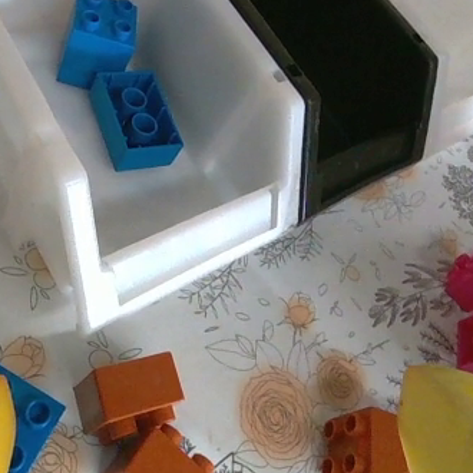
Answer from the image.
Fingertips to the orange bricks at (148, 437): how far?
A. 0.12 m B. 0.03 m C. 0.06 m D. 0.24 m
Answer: A
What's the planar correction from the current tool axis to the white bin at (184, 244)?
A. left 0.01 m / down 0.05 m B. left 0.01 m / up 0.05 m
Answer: A
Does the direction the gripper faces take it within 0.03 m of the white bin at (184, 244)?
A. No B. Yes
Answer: A
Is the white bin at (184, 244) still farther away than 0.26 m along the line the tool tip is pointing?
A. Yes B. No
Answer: B
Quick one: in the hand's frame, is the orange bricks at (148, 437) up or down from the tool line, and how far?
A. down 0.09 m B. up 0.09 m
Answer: A
